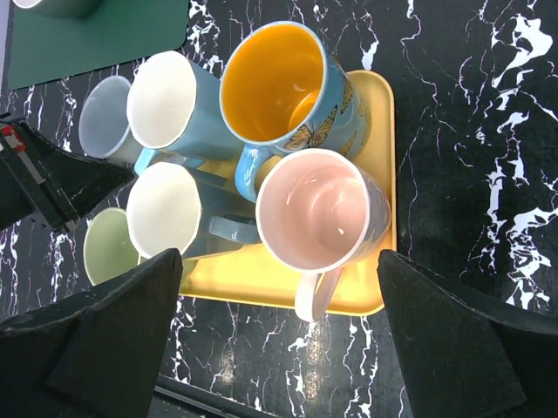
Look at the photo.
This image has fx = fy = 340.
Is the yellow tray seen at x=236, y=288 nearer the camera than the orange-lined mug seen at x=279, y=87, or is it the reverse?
the orange-lined mug
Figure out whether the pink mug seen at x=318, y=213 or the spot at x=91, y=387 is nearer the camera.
the spot at x=91, y=387
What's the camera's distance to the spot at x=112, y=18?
50.1 centimeters
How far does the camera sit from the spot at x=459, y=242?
27.4 centimeters
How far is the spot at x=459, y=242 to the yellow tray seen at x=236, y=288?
22.1 centimeters
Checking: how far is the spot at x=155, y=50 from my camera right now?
45.4 centimeters
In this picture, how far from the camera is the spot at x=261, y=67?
26.5 centimeters
